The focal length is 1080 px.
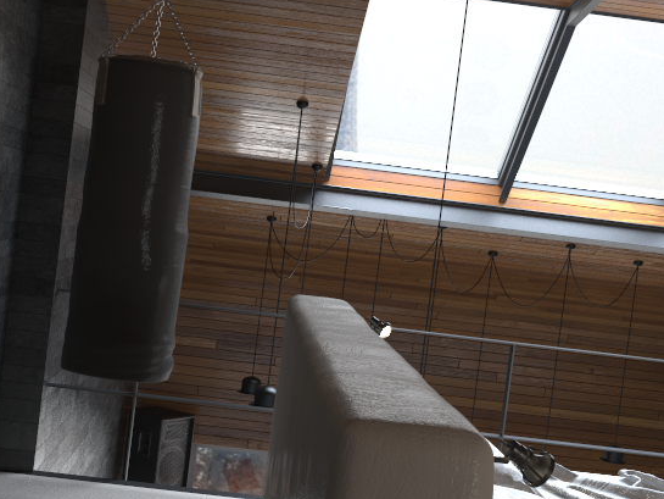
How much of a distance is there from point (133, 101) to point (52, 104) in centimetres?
122

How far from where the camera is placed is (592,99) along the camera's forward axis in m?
7.36

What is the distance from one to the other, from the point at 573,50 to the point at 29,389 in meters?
4.04

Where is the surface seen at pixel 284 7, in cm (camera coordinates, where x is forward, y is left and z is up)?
(565, 25, 126)

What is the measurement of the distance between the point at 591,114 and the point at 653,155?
2.09 ft

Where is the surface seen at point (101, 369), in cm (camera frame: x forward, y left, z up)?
(418, 90, -46)

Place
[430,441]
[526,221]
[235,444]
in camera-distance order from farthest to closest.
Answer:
[235,444] > [526,221] > [430,441]

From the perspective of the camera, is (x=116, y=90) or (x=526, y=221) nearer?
(x=116, y=90)

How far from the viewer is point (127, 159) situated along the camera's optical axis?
4169 mm

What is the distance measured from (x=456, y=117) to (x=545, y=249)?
5.27ft

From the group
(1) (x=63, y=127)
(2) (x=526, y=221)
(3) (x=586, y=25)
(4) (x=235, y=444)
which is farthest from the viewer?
(4) (x=235, y=444)

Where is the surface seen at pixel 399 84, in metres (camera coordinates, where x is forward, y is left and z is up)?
(7.34, -0.45, 1.11)

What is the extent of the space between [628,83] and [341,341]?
16.9 ft

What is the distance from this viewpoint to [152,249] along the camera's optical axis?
13.8 ft

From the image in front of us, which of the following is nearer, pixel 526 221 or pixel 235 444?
pixel 526 221

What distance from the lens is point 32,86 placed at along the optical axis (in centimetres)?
516

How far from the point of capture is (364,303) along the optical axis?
9.93m

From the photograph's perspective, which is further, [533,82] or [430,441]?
[533,82]

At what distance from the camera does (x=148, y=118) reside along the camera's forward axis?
13.6 ft

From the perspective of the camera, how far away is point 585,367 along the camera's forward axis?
33.4 ft

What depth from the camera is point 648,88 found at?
23.8 ft

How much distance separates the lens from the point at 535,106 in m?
7.14

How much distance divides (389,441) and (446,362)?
8583 mm
